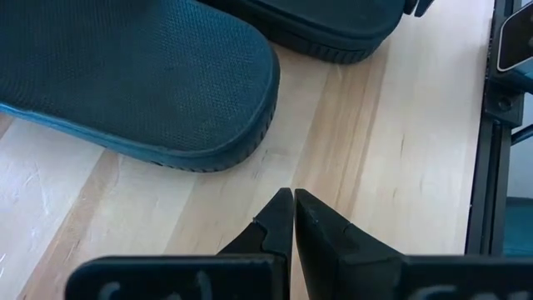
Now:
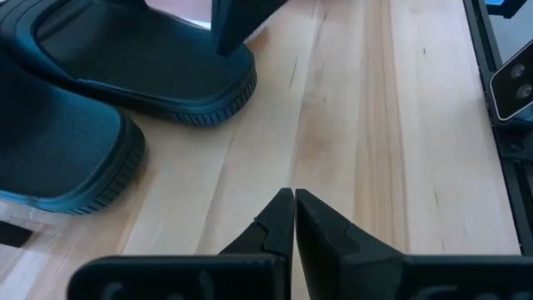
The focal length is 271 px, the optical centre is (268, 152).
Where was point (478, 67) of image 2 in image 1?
[493, 9]
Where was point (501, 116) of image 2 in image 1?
[501, 66]
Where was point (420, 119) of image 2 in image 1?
[411, 54]
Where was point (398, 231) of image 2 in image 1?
[352, 169]
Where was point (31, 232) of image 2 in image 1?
out of view
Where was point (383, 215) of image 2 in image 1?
[340, 149]
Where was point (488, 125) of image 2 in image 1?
[481, 77]
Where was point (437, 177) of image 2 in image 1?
[411, 120]
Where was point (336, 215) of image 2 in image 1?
on the gripper
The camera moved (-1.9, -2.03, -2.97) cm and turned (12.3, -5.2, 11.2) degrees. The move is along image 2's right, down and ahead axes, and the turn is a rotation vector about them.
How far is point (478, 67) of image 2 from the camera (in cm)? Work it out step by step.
Same point in image 1: (493, 9)
Lens distortion: small
With the camera's turn undone = (493, 9) rotated by (-12.3, 5.2, -11.2) degrees = (485, 28)
Parallax in y = 28 - 67 = -39 px
Pixels from centre = 28 - 152 = -124 px
Depth = (focal length * move down - pixels from centre * move ahead) / parallax = (271 * (-2.03) - (-124) * (-2.97)) / (-39) = (-550.13 - 368.28) / (-39) = -918.41 / (-39) = 23.5 cm
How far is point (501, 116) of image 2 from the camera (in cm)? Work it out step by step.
Same point in image 1: (501, 66)
Lens distortion: small
With the camera's turn undone = (501, 66) rotated by (-12.3, 5.2, -11.2) degrees = (514, 76)
Parallax in y = 76 - 116 = -40 px
Pixels from centre = 76 - 152 = -76 px
Depth = (focal length * move down - pixels from centre * move ahead) / parallax = (271 * (-2.03) - (-76) * (-2.97)) / (-40) = (-550.13 - 225.72) / (-40) = -775.85 / (-40) = 19.4 cm
